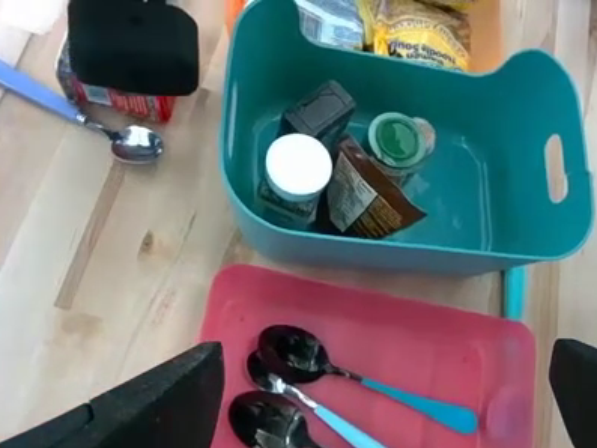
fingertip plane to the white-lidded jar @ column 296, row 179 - 23 cm
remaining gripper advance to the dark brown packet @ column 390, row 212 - 24 cm
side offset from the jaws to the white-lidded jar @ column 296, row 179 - Left by 4 cm
